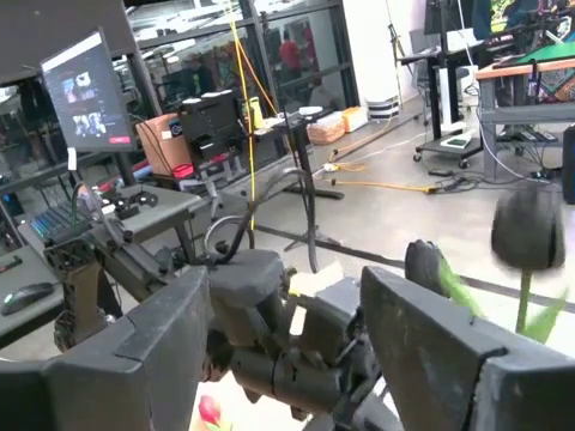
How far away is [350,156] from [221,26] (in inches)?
78.22

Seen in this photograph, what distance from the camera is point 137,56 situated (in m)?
3.441

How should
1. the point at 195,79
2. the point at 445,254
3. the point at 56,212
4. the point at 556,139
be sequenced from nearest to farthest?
the point at 56,212 → the point at 445,254 → the point at 556,139 → the point at 195,79

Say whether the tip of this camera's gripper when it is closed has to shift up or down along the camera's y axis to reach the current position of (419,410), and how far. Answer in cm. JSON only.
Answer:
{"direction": "down", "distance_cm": 2.0}

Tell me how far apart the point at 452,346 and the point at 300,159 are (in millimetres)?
3450

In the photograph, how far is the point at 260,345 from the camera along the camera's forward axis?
0.323 m

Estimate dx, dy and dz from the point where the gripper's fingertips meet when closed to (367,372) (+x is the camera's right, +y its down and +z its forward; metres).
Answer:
(0.059, 0.103, 0.196)

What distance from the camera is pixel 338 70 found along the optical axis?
18.185 ft

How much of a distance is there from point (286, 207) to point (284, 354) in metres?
3.276

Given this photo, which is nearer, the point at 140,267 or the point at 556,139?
the point at 140,267

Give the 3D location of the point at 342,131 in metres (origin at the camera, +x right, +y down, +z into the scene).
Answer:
(0.717, -1.132, 5.284)

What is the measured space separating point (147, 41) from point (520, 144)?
326.8 cm

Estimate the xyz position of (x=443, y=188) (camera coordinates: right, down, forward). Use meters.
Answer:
(1.228, -0.214, 3.178)

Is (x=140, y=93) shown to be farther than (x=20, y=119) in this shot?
Yes

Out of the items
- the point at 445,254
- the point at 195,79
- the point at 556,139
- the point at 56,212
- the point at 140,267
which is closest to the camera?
the point at 140,267

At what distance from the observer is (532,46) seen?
301.5cm

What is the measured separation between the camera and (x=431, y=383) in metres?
0.075

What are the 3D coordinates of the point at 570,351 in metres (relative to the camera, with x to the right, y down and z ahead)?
(1.102, 0.532, 1.598)

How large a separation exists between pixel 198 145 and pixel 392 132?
3.205 m

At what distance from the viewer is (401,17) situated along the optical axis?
499.7 centimetres

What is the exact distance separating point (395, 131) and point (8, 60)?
4153 mm

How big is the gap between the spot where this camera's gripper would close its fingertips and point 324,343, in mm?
204

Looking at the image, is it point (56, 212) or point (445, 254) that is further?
point (445, 254)

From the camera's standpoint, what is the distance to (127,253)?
0.454 metres

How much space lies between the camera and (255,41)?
4.515m

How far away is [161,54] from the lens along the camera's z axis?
3.630m

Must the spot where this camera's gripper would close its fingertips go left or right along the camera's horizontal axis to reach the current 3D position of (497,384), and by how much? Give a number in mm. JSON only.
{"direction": "right", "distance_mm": 29}
